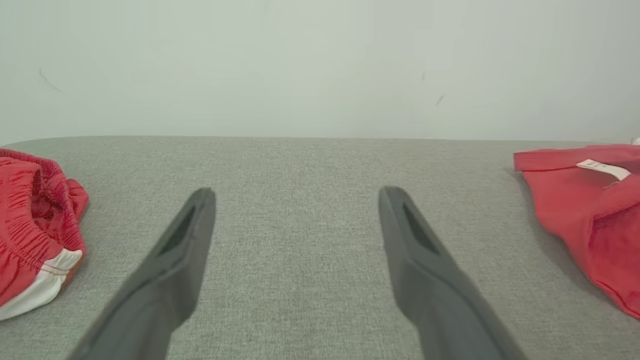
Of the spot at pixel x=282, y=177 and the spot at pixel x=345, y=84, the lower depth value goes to the spot at pixel x=282, y=177.
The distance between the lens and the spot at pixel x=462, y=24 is 60.8 centimetres.
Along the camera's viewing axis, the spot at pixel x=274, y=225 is 30.6 centimetres out.
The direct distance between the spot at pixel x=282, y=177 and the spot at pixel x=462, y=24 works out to 40.6 centimetres.
